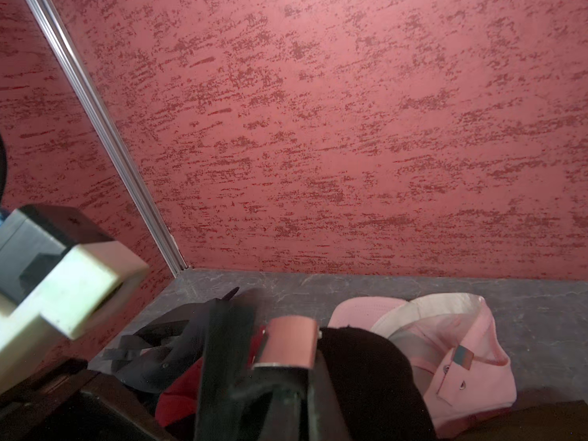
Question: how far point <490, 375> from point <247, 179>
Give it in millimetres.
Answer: The distance is about 519 mm.

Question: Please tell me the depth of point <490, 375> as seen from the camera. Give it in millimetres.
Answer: Estimated at 281 mm.

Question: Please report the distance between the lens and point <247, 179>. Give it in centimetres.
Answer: That's 61.0 cm.

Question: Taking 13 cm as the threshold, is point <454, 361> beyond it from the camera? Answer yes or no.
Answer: Yes

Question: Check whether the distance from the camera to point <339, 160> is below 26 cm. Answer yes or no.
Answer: No

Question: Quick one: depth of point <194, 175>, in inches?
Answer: It's 26.5 in away.

